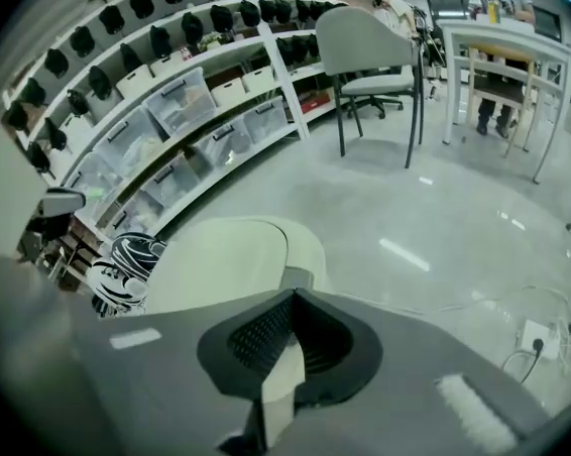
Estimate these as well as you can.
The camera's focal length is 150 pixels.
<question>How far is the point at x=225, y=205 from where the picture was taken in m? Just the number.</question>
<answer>1.138</answer>
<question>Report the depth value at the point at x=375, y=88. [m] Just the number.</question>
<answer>0.490</answer>
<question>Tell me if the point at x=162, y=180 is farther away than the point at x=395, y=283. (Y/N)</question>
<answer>Y</answer>
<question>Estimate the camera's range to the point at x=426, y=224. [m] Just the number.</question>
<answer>0.460</answer>
